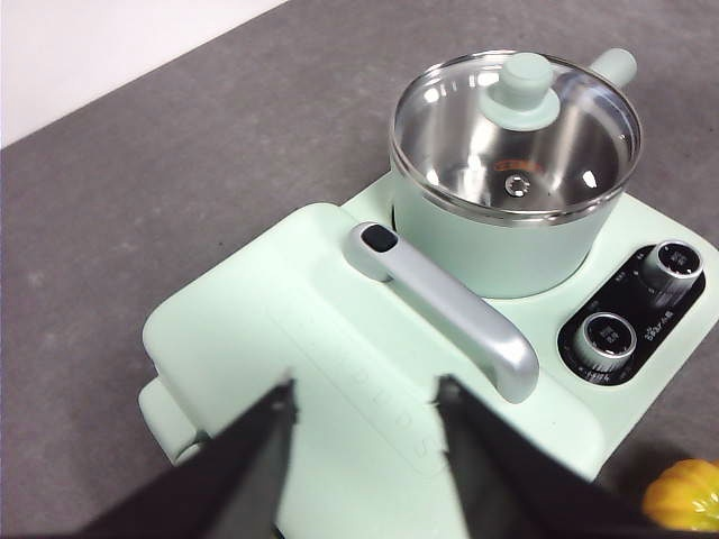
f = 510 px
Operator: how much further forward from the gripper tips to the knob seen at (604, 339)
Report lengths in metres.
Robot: ~0.178 m.
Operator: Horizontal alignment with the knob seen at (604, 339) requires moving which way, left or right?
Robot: Right.
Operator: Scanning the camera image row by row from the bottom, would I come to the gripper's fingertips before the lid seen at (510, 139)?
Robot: Yes.
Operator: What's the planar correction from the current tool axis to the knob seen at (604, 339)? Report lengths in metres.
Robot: Right by 0.146 m, down by 0.081 m.
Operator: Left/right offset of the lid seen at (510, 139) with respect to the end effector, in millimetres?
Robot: Right by 92 mm.
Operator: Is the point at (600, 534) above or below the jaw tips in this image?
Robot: Below.
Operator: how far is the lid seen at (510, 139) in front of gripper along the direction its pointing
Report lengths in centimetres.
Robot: ~23.6 cm.
